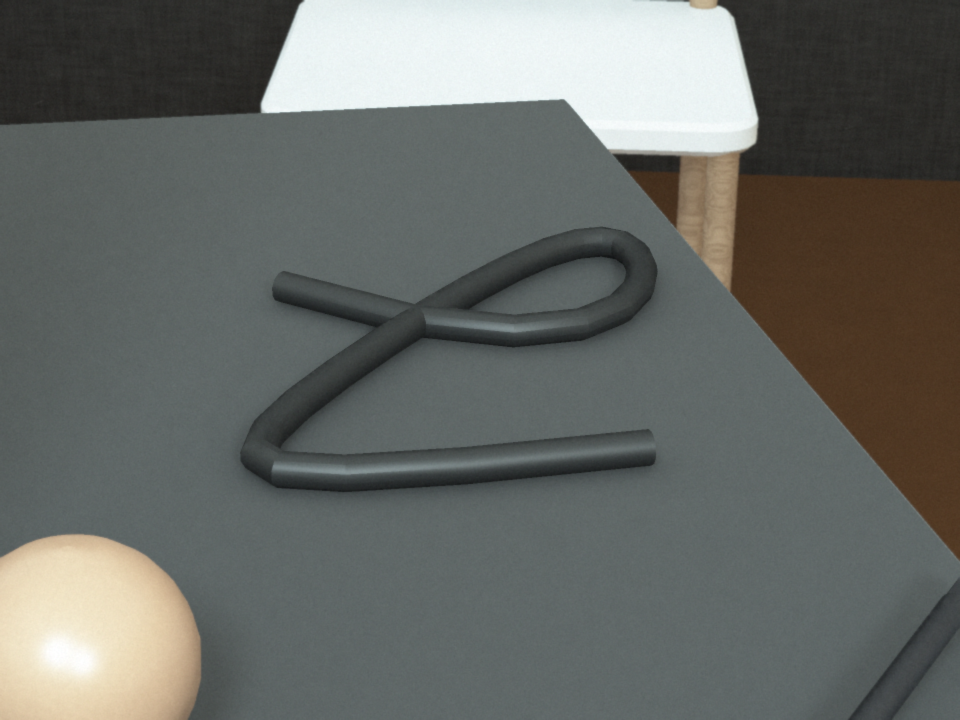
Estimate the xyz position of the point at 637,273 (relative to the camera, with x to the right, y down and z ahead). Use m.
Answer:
(0.032, -0.018, 0.497)

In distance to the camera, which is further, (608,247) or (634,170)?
(634,170)

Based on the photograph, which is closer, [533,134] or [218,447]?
[218,447]

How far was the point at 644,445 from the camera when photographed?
42.4cm

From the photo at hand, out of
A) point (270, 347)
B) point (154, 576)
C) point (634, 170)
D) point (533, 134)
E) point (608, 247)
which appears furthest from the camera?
point (634, 170)

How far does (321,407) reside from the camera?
0.444 metres

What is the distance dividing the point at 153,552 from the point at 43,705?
84mm

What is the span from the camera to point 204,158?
1.896ft

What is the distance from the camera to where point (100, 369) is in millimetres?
462

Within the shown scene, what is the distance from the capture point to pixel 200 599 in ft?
1.247

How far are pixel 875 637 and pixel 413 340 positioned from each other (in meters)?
0.132

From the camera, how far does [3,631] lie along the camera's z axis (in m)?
0.313

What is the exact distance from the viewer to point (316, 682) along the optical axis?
358 millimetres

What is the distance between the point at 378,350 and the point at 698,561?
92 millimetres

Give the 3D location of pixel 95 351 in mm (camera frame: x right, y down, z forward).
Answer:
(-75, -2, 470)

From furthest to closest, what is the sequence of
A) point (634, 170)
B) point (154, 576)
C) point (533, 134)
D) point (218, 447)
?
point (634, 170), point (533, 134), point (218, 447), point (154, 576)

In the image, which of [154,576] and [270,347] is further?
[270,347]

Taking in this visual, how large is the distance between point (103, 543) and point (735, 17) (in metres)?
3.053

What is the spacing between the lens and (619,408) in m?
0.450

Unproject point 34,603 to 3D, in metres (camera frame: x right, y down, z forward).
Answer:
(-0.058, 0.032, 0.313)

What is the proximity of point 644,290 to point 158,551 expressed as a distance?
0.138 m

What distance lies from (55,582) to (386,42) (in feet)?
6.643

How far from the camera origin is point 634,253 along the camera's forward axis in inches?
19.99
